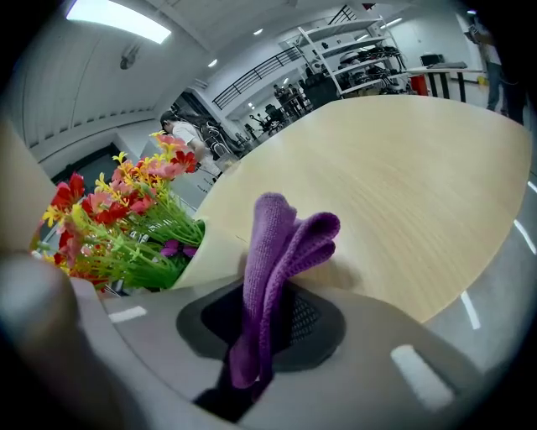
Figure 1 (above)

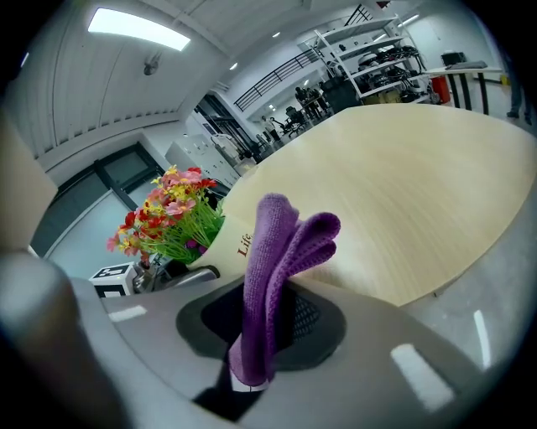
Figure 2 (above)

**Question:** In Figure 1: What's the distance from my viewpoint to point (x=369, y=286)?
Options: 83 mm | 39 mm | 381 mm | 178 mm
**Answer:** 83 mm

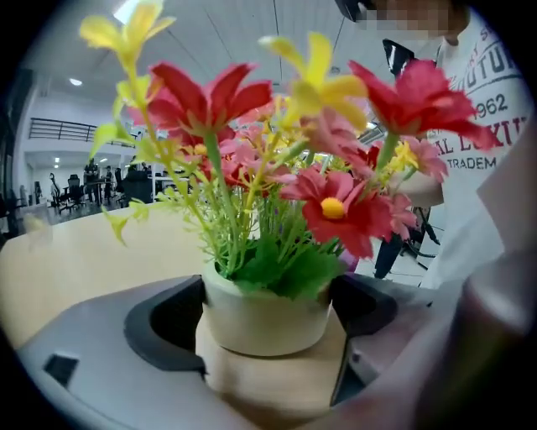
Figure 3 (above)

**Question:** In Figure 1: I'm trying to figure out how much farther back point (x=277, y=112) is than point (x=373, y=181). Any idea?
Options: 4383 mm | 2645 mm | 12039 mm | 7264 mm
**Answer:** 4383 mm

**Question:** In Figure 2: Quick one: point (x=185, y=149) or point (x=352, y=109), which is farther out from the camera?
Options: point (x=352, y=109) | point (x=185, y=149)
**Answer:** point (x=185, y=149)

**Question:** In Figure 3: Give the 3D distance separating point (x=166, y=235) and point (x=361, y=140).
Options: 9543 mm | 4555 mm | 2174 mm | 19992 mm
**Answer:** 4555 mm

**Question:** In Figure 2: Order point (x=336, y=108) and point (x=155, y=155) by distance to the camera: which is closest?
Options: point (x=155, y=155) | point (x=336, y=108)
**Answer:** point (x=336, y=108)

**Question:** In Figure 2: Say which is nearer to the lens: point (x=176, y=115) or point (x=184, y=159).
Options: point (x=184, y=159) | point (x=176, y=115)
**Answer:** point (x=184, y=159)

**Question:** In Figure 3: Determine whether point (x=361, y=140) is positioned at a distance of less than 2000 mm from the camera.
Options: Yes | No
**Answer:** No

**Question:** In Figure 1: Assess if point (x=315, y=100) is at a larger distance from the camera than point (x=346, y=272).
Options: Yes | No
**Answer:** Yes

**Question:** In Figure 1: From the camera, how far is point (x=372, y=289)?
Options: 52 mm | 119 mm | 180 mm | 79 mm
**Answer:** 79 mm

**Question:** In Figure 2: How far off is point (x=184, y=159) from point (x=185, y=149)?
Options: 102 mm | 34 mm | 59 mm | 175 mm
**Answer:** 175 mm

